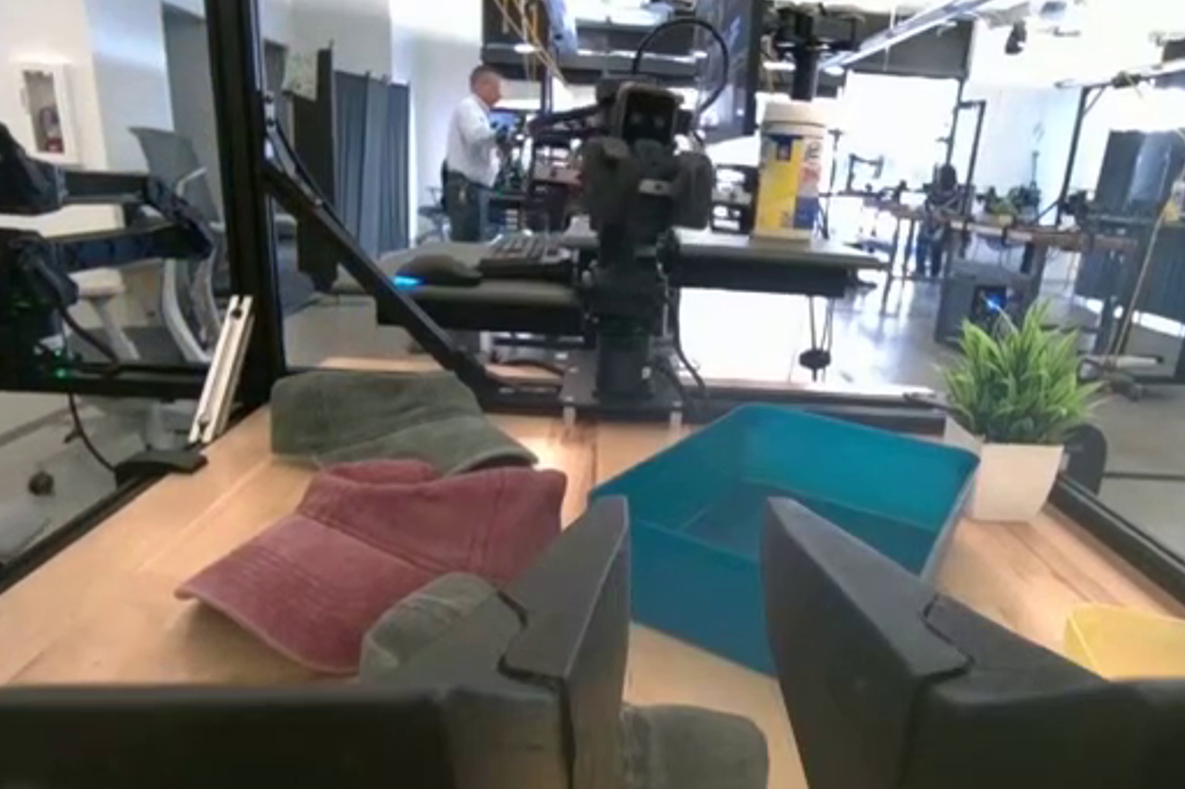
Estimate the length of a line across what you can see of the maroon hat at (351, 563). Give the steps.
Physical span ~ 17.1 cm
Edge pixels: (243, 626), (520, 466)
Span in pixels = sqrt((520 - 243)**2 + (626 - 466)**2) = 320 px
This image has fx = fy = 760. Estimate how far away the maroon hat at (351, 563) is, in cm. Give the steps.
Depth = focal length * physical span / span in pixels = 760 * 17.1 / 320 = 40.6 cm
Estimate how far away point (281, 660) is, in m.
0.380
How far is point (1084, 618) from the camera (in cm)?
36.2
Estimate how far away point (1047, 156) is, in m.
4.716
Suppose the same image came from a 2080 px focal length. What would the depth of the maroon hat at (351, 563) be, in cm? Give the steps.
Depth = focal length * physical span / span in pixels = 2080 * 17.1 / 320 = 111.2 cm
